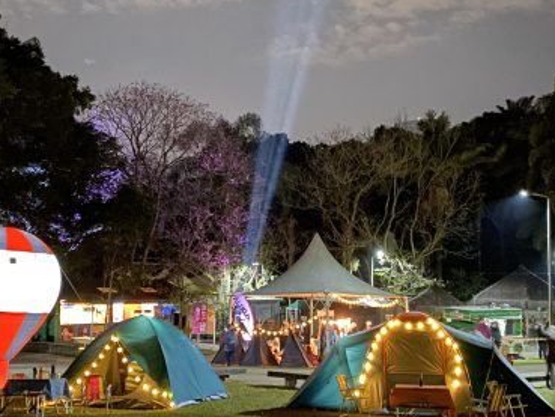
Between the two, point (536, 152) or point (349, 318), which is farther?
point (536, 152)

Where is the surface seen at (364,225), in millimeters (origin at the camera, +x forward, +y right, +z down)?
(44172, 4314, 799)

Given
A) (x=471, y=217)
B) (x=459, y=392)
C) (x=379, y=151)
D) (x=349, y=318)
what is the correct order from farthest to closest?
(x=471, y=217), (x=379, y=151), (x=349, y=318), (x=459, y=392)

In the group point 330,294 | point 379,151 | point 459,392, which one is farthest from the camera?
point 379,151

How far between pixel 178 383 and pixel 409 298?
1772cm

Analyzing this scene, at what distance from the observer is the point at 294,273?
90.7 feet

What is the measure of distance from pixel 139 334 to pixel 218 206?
26725 mm

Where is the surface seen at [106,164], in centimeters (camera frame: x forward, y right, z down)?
(4164, -816, -207)

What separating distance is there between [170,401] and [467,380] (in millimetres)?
5554

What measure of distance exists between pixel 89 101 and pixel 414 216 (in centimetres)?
1768

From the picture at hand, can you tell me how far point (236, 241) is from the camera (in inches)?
1756

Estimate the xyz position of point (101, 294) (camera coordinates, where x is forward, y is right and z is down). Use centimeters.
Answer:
(4419, -882, 428)

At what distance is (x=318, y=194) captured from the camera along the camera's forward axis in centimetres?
4404

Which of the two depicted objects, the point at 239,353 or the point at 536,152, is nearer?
the point at 239,353

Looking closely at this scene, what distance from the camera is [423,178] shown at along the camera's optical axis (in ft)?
153

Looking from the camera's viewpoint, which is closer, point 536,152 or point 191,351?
point 191,351

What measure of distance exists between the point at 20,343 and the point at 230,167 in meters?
24.8

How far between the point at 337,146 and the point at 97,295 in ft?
46.9

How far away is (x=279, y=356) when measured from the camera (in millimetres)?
29265

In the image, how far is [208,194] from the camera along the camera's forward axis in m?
44.0

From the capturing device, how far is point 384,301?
33.2 m

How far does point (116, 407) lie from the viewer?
56.4 feet

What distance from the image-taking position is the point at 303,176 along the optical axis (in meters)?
47.3
